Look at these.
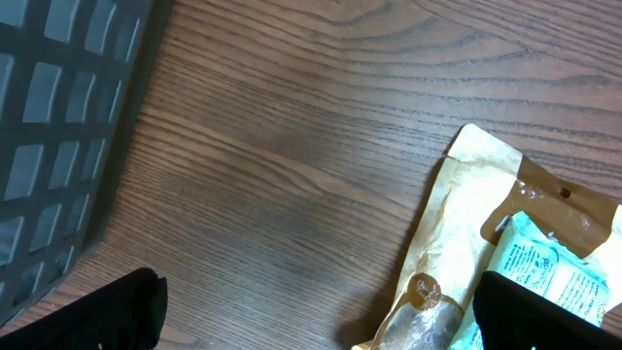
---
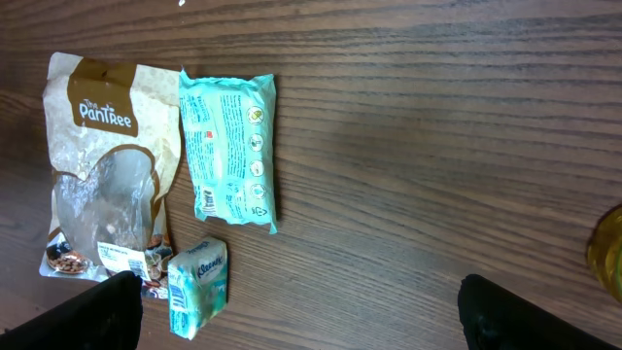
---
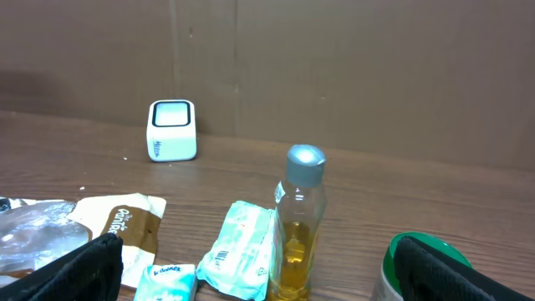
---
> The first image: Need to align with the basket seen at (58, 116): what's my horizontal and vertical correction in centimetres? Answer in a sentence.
Move 11.7 centimeters left and 3.3 centimeters up to align with the basket seen at (58, 116).
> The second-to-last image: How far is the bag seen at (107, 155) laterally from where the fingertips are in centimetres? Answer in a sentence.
I'd say 18.9 centimeters left.
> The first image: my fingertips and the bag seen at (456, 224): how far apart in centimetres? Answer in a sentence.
I estimate 13.8 centimeters.
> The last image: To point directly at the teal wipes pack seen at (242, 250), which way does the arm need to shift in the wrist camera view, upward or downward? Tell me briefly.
Down.
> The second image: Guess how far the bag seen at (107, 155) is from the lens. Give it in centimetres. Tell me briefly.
29.2 centimeters from the camera.
